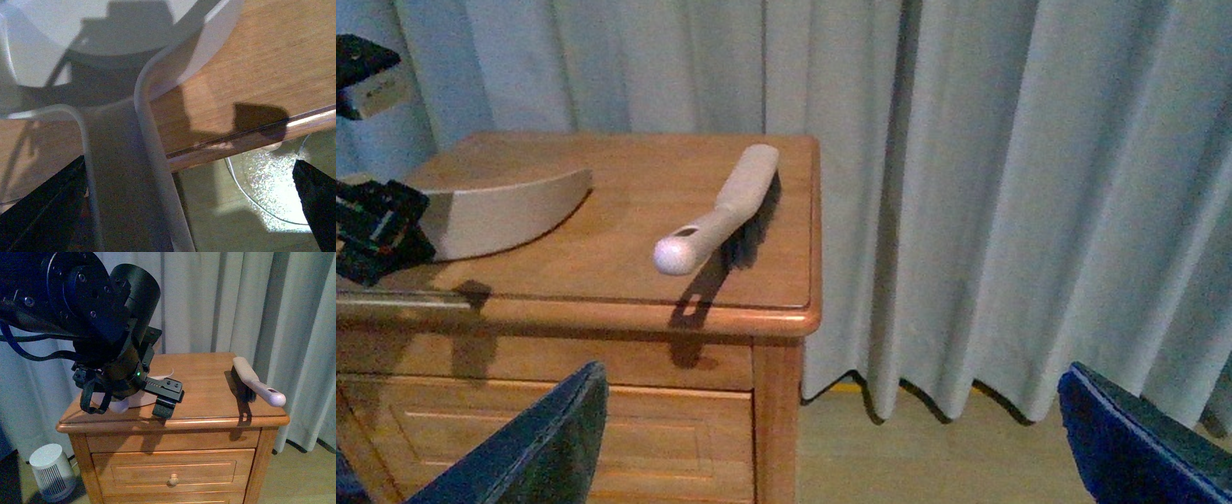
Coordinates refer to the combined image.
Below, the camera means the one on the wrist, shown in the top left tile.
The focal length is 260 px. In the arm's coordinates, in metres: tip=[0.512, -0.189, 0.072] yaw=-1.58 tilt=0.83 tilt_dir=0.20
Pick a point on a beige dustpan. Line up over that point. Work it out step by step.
Beige dustpan: at (110, 14)
Where the gripper would land: (217, 184)
Error right in the picture ≈ -0.067 m
Error up in the picture ≈ 0.121 m
Picture right, in the arm's axes = (cos(yaw), sin(yaw)) = (cos(-1.58), sin(-1.58)) = (-0.009, -1.000)
Picture up, in the arm's axes = (-sin(yaw), cos(yaw)) = (1.000, -0.009)
Move = error right × picture right + error up × picture up = -0.067 × (-0.009, -1.000) + 0.121 × (1.000, -0.009) = (0.122, 0.066) m
Goal = tip + move = (0.512, -0.189) + (0.122, 0.066) = (0.634, -0.123) m
Length of the move = √(0.122² + 0.066²) = 0.139 m
Lined up before the move (within 0.02 m)? 0.139 ≥ 0.02, so no
